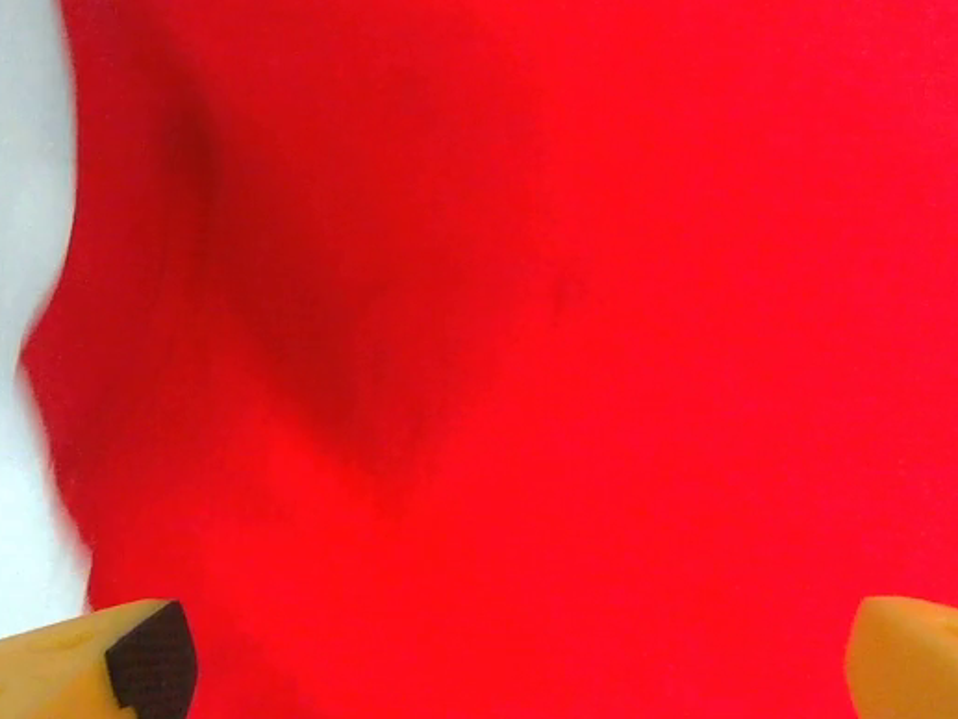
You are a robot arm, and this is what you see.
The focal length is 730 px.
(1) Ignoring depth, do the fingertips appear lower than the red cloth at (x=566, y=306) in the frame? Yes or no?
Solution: Yes
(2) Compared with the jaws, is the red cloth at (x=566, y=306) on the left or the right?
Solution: Right
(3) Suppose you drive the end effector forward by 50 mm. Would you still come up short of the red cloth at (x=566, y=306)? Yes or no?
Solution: Yes
